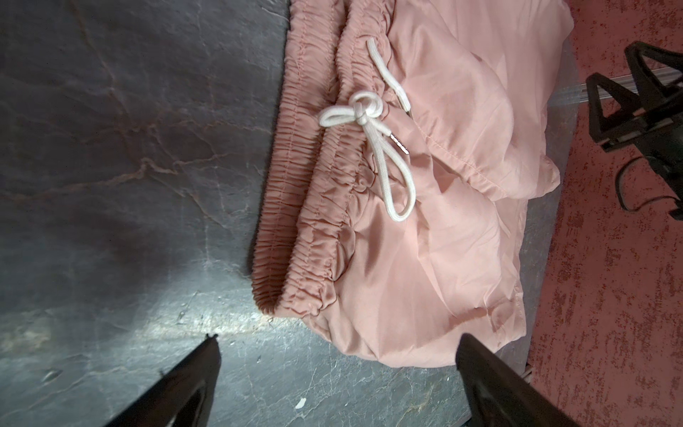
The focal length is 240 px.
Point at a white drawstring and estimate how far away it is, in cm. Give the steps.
Position in the image: (364, 109)
Endpoints: (346, 105), (415, 197)
Apparent size = √((415 − 346)² + (197 − 105)²) = 115 px
True size ≈ 7.2 cm
Distance from the camera = focal length × true size ÷ apparent size = 240 × 7.2 ÷ 115 = 15.0 cm
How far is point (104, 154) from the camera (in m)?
0.10
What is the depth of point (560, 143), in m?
0.57
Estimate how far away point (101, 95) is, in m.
0.10
